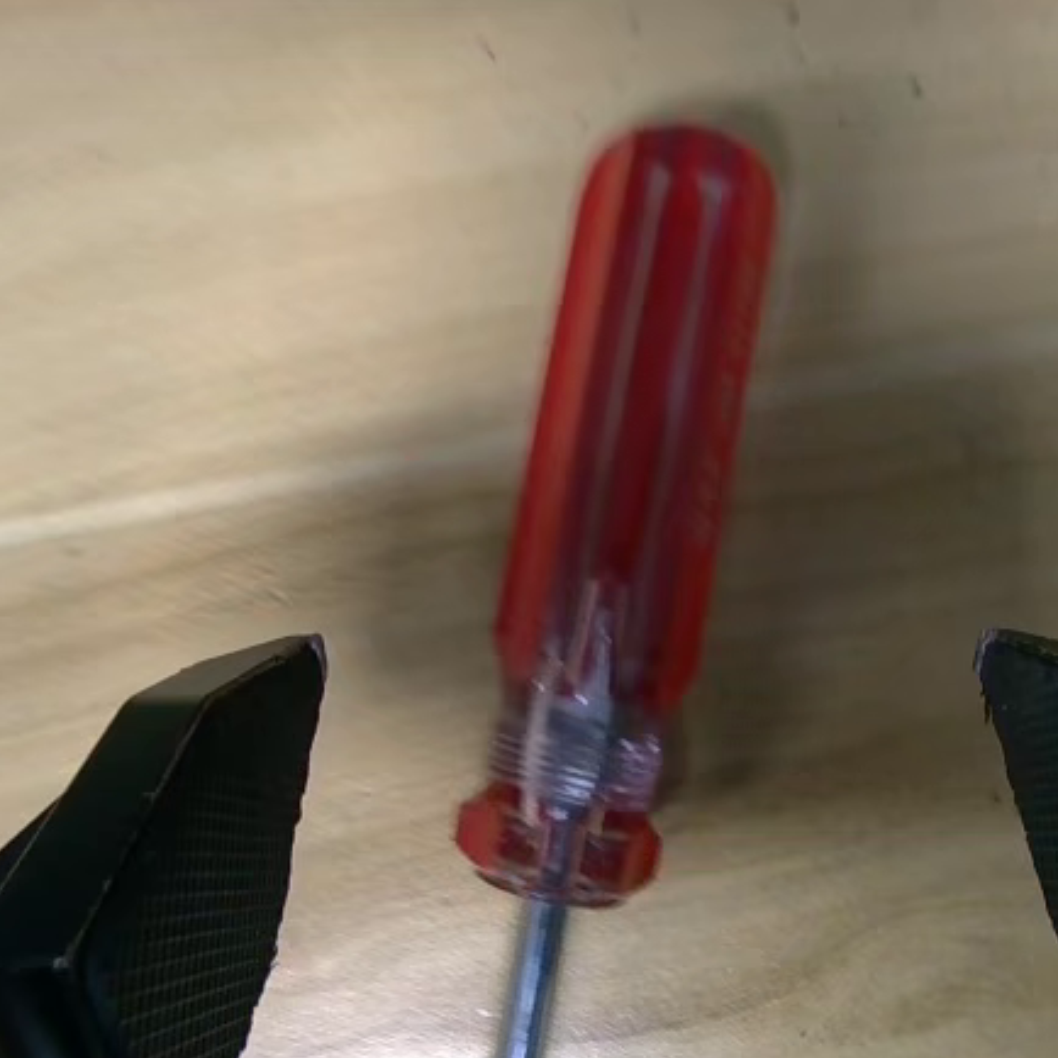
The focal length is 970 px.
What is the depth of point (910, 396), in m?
0.121
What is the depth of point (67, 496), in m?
0.128
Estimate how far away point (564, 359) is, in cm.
11.2
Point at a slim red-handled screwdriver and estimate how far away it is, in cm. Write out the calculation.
Position in the image: (605, 591)
Edges: (495, 624), (696, 662)
Apparent size = sqrt((696 - 495)^2 + (662 - 624)^2) = 205 px
Real size: about 2.4 cm
Distance = focal length * real size / apparent size = 970 * 2.4 / 205 = 11.4 cm
